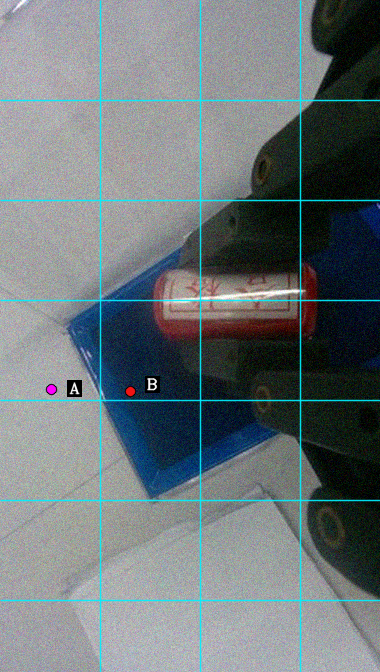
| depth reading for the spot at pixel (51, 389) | 170 millimetres. |
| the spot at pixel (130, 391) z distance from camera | 144 millimetres. |
